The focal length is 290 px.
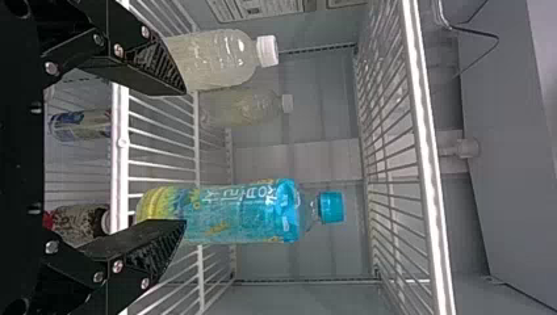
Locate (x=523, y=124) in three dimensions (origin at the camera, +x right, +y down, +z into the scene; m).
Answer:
(0.333, -0.045, 0.392)

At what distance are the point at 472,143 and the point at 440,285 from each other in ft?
1.198

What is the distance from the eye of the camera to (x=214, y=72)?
295mm

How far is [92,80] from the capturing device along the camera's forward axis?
0.648 m

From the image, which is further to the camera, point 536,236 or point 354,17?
point 354,17

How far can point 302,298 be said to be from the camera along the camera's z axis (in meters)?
0.479

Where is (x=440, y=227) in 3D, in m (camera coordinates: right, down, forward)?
(0.127, 0.058, 0.228)

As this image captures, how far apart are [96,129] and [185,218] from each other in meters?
0.334

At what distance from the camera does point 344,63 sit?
2.000 feet

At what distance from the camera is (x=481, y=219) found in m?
0.508

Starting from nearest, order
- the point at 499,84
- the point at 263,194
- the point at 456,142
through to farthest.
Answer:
the point at 263,194 → the point at 499,84 → the point at 456,142

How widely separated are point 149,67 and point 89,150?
0.566 meters

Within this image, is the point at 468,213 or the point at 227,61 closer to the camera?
the point at 227,61

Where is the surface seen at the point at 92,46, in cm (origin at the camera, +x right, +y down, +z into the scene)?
(-7.5, -4.4, 11.2)

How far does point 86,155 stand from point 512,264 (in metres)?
0.805

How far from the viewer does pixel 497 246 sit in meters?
0.471

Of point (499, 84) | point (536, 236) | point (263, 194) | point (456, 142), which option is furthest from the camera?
point (456, 142)

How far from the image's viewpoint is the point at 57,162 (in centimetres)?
53.8

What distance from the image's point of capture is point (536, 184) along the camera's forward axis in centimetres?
37.6

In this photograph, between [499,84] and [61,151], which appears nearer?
[499,84]

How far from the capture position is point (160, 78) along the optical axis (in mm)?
164

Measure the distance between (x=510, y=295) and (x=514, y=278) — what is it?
0.027m

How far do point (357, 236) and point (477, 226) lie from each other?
225mm
